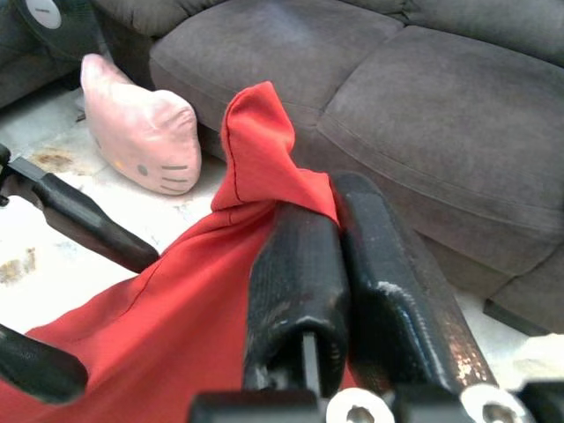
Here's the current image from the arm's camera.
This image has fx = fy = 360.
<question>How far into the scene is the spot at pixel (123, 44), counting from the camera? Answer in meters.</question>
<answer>I'd say 0.971 meters.</answer>
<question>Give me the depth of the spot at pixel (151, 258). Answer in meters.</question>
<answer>Looks like 0.185 meters.</answer>
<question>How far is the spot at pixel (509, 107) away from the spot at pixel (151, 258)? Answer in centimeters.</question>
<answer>Looks like 78.8 centimeters.</answer>
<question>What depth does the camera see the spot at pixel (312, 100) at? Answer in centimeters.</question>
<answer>Looks like 78.5 centimeters.</answer>
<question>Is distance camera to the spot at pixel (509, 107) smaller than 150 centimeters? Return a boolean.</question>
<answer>true</answer>
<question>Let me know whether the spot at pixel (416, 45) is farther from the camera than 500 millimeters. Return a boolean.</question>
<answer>true</answer>
